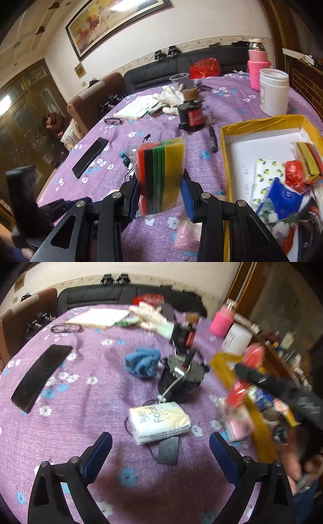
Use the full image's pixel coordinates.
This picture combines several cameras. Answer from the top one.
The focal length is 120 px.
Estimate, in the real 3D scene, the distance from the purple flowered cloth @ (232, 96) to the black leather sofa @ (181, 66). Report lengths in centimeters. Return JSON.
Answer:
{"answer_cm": 109.1}
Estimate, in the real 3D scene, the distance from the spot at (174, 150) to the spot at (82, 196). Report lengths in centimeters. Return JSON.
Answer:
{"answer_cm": 28.1}
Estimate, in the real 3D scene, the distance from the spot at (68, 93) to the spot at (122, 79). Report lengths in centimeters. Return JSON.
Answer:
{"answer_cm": 183.6}
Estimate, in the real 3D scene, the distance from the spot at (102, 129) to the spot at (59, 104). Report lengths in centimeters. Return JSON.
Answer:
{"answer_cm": 311.4}
